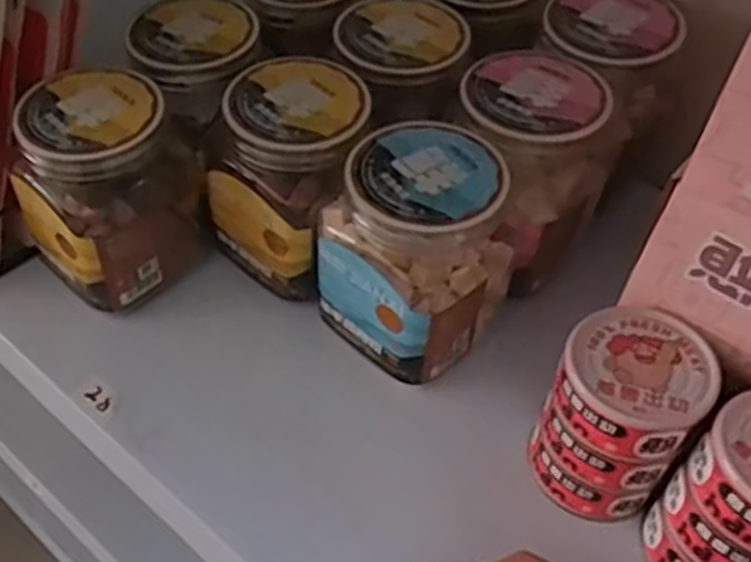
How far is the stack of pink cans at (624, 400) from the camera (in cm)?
39.1
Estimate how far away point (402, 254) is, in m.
0.398
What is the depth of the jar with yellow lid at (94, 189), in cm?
47.7
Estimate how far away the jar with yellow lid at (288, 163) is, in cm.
48.1
